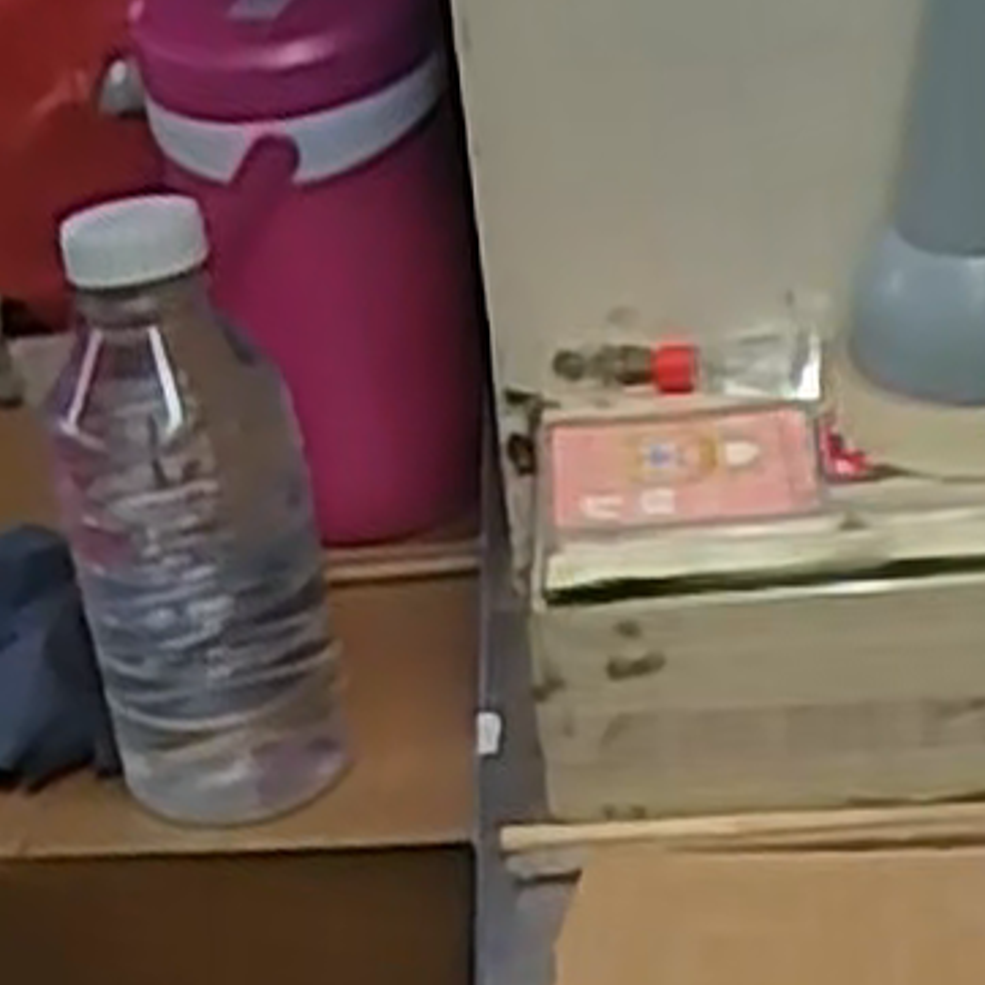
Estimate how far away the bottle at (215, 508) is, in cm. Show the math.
Opposite edges: (115, 201), (263, 823)
Actual size ≈ 22.7 cm
Size in the image = √((263 - 115)² + (823 - 201)²) = 639 px
Focal length ≈ 2150 px
Depth = focal length × actual size / size in the image = 2150 × 22.7 / 639 = 76.4 cm
